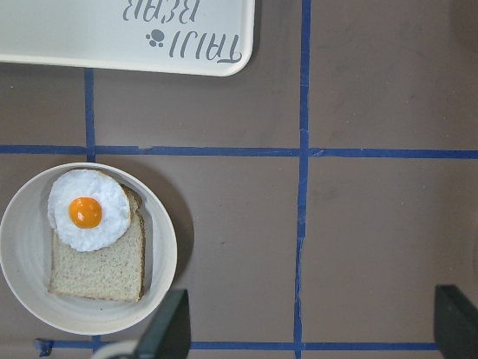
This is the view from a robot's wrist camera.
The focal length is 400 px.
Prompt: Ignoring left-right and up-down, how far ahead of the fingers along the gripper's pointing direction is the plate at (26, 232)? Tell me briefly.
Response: Something like 29.1 cm.

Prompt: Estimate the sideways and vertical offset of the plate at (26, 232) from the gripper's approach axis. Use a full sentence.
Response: It's 30.1 cm left and 6.8 cm down in the gripper's frame.

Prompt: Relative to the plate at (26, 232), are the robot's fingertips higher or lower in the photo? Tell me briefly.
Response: The robot's fingertips are lower in the photo.

